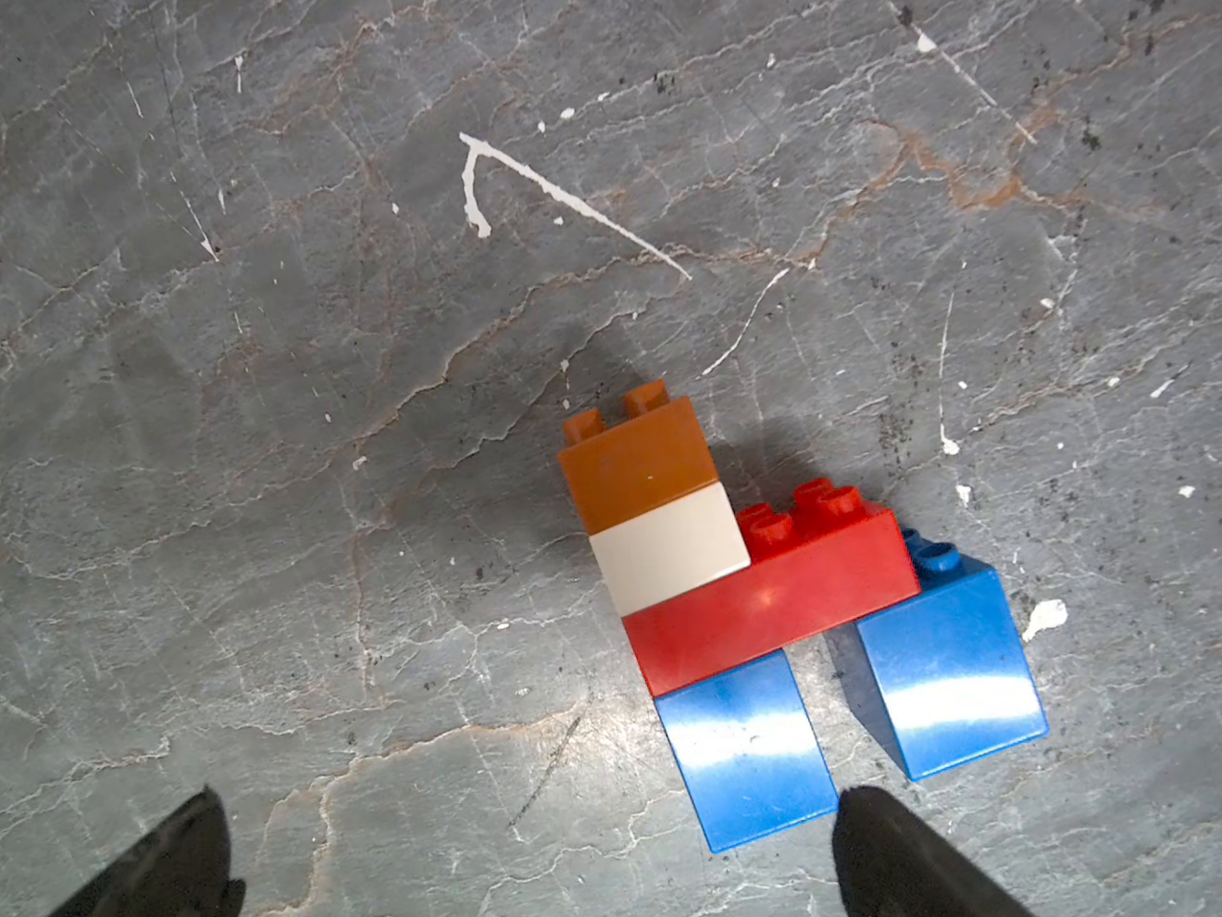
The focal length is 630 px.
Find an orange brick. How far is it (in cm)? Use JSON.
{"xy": [636, 465], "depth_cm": 13.6}
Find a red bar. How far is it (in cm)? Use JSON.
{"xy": [828, 572], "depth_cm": 13.6}
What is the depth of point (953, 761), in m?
0.139
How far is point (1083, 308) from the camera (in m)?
0.155
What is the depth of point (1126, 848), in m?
0.169
